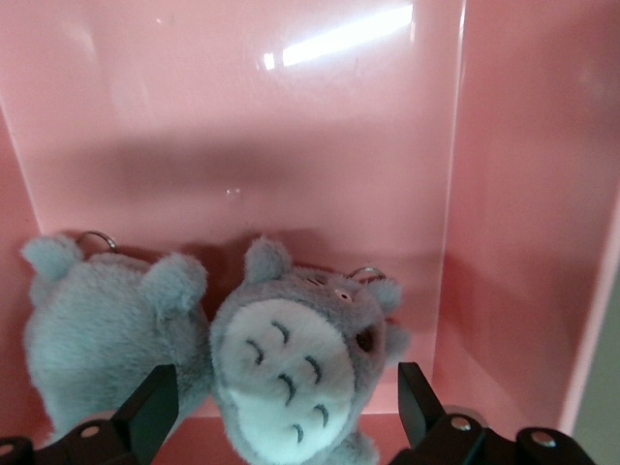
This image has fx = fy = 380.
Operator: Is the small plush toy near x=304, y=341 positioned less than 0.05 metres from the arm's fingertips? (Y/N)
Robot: Y.
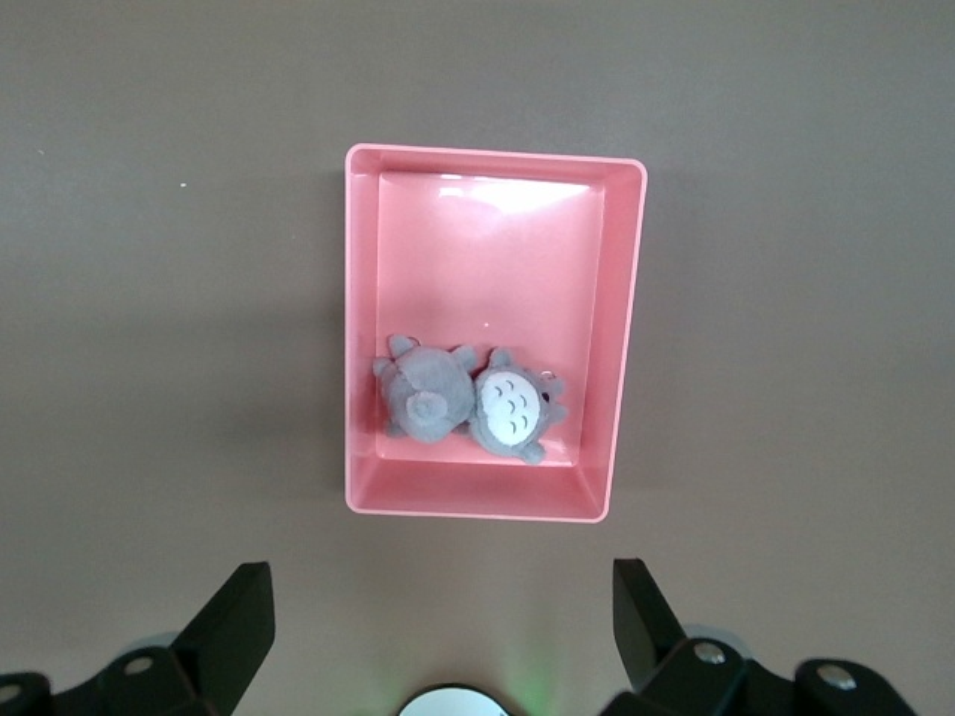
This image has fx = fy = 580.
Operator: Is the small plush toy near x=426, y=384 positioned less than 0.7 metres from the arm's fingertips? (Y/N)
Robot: Y.
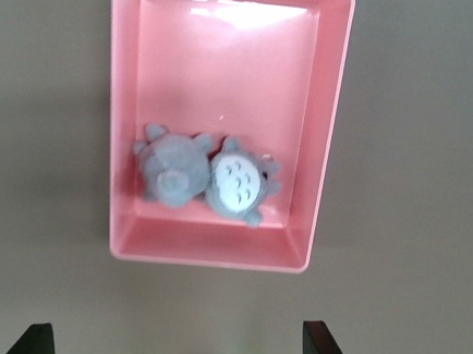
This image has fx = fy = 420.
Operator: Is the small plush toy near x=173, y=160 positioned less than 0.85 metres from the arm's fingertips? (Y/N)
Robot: Y.
